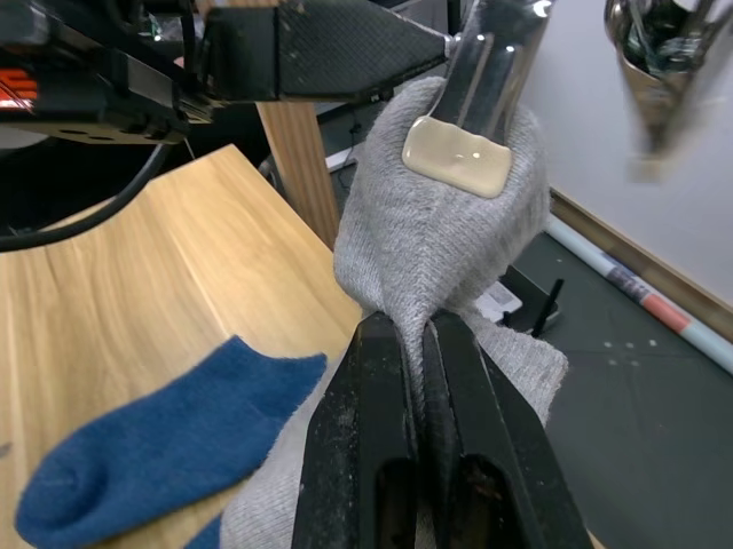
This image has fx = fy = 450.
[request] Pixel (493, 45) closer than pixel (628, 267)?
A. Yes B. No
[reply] A
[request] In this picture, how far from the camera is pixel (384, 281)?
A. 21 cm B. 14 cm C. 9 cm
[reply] C
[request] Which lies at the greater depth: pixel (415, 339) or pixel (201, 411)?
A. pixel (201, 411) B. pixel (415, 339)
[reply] A
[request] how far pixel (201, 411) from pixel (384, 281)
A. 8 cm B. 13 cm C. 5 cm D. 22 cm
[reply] D
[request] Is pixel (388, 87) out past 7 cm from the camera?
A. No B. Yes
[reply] B
